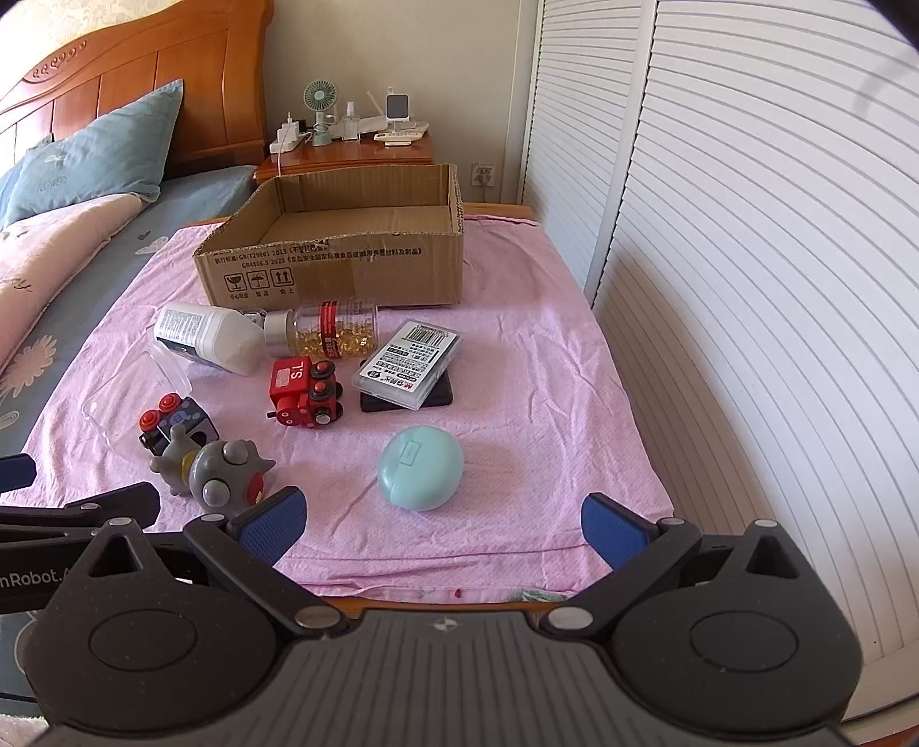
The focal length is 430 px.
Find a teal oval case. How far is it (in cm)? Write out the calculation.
Pixel: (419, 468)
Edge pixels: (381, 455), (459, 481)
Apparent size = √((459 − 381)² + (481 − 455)²) = 82 px
Physical size ≈ 5.1 cm
Distance from the camera = focal length × physical size / apparent size = 430 × 5.1 / 82 = 26.7 cm
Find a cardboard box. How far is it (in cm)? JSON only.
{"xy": [378, 234], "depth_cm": 33.7}
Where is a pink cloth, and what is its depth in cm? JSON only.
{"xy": [540, 416], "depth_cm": 31.3}
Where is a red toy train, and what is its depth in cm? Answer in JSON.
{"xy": [304, 392], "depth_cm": 28.9}
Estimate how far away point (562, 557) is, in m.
0.233
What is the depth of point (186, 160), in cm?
99.9
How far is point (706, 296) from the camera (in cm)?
45.9
